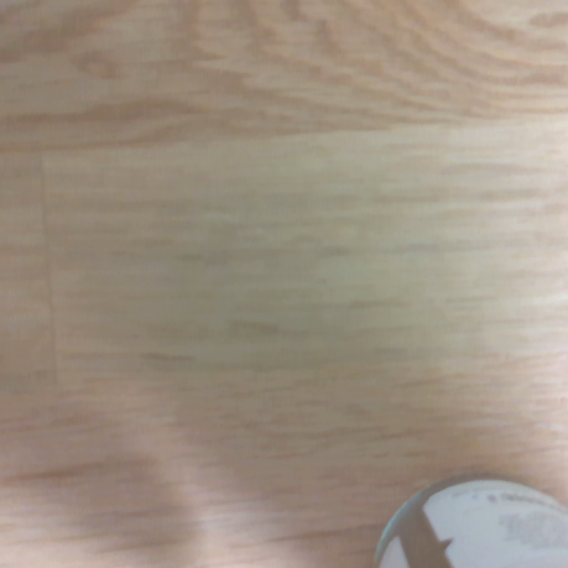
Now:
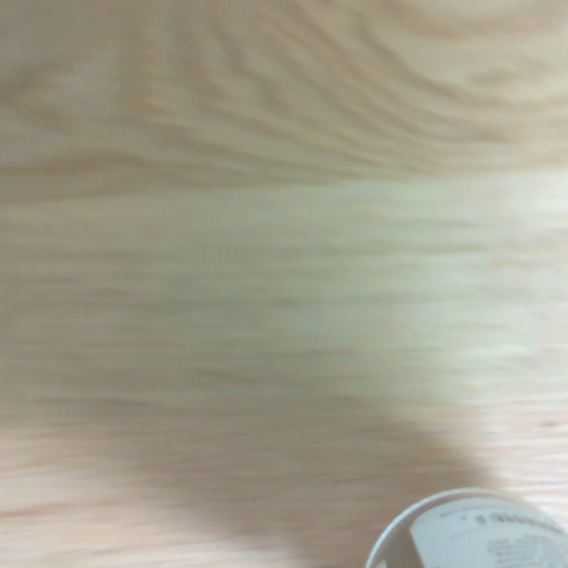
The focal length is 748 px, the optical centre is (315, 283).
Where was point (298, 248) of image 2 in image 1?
[347, 193]
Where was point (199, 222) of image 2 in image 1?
[244, 165]
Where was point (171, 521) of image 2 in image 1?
[215, 479]
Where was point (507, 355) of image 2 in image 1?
[563, 305]
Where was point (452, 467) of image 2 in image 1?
[504, 420]
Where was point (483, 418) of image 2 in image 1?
[536, 370]
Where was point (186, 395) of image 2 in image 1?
[230, 348]
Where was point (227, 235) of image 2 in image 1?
[273, 180]
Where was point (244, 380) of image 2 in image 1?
[291, 332]
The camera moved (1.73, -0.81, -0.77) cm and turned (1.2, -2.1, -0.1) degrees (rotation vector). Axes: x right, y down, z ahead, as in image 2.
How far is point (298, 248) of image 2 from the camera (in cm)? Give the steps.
Same point in image 1: (347, 193)
Lens distortion: small
With the camera's turn undone = (347, 193) rotated by (-1.2, 2.1, 0.1) degrees = (375, 209)
Shift in x = 375 - 298 = 77 px
Pixels from centre = 375 - 315 = 60 px
Depth = (focal length * move right - pixels from centre * move ahead) / shift = (748 * 1.73 - 60 * (-0.77)) / 77 = (1294.04 - (-46.2)) / 77 = 1340.24 / 77 = 17.4 cm
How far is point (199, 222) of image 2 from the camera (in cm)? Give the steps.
Same point in image 1: (244, 165)
Lens distortion: small
With the camera's turn undone = (244, 165) rotated by (-1.2, 2.1, 0.1) degrees = (272, 181)
Shift in x = 272 - 199 = 73 px
Pixels from centre = 272 - 315 = -43 px
Depth = (focal length * move right - pixels from centre * move ahead) / shift = (748 * 1.73 - (-43) * (-0.77)) / 73 = (1294.04 - 33.11) / 73 = 1260.93 / 73 = 17.3 cm
